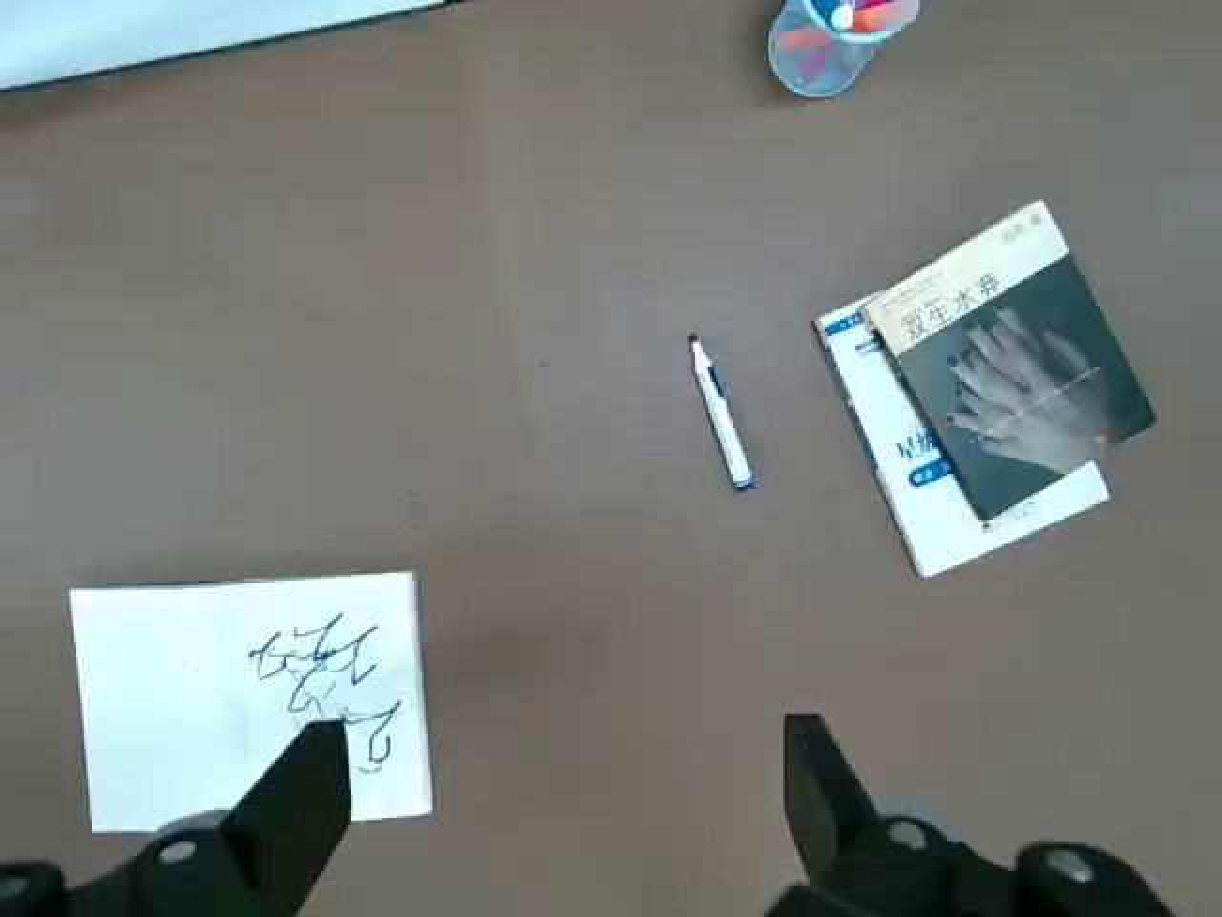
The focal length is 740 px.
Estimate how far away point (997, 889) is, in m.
0.09
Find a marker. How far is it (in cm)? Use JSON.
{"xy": [722, 415], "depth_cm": 61.8}
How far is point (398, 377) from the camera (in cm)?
62.2
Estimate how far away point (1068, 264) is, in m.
0.59
